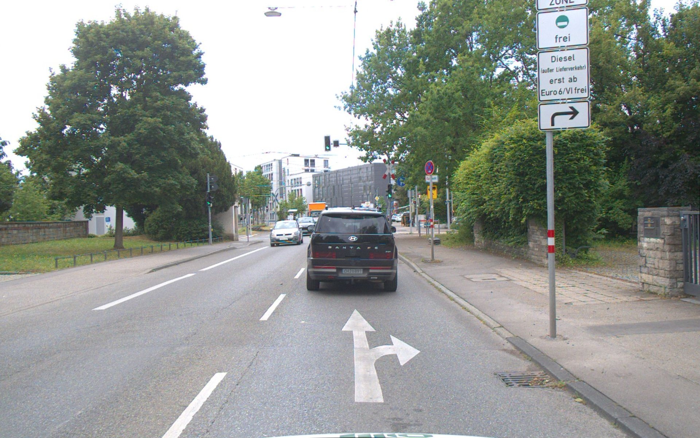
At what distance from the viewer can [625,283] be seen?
11.7 metres

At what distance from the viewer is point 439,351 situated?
6.97 m

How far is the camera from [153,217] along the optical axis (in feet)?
135

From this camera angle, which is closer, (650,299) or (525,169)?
(650,299)

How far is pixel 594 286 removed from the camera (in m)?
11.6

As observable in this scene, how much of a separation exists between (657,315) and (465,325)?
2693 millimetres

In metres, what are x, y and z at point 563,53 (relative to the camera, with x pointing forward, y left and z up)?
(7.14, -2.52, 1.88)

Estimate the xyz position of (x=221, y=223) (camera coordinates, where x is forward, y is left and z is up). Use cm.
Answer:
(4497, 1024, -58)

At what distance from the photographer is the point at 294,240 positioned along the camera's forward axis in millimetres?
34927

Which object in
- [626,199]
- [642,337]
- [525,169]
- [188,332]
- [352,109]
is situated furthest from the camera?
[352,109]

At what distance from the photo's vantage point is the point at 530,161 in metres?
15.4

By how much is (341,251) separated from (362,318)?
2406mm

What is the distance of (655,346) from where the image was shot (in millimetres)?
6512

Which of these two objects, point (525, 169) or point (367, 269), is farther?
point (525, 169)

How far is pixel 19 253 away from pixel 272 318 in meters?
24.0

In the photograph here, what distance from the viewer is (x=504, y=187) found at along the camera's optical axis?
16.7 meters

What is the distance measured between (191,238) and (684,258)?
117 ft

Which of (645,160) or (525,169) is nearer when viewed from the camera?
(525,169)

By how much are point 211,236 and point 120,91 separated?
12.5 metres

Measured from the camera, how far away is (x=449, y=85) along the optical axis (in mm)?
24820

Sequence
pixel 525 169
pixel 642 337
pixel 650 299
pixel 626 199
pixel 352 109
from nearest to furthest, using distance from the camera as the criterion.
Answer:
pixel 642 337 < pixel 650 299 < pixel 525 169 < pixel 626 199 < pixel 352 109

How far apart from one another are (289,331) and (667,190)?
58.8 feet

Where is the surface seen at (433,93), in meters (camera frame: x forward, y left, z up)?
(25.35, -3.35, 5.02)
